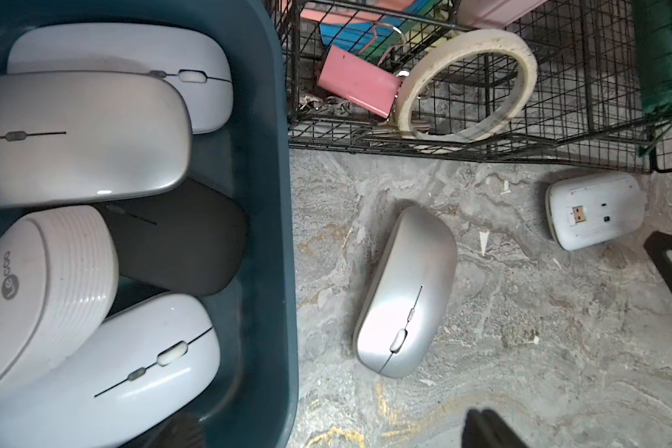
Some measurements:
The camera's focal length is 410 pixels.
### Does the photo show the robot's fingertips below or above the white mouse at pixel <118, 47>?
below

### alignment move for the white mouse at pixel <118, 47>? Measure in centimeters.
left 11.1 and up 5.6

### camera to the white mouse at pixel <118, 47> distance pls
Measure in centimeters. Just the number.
21.3

